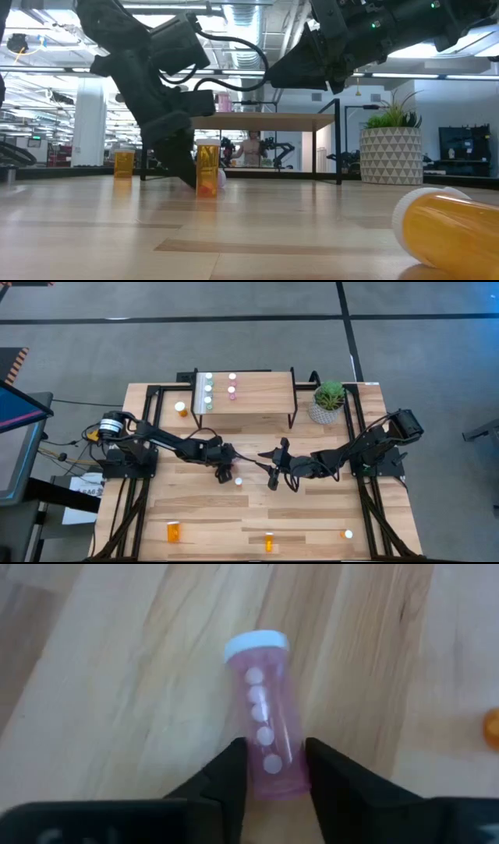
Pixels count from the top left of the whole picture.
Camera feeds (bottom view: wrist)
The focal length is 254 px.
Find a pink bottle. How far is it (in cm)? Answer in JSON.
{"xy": [267, 723], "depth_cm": 9.7}
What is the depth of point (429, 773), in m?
0.11
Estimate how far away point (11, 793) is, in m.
0.11
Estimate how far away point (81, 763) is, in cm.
11.3
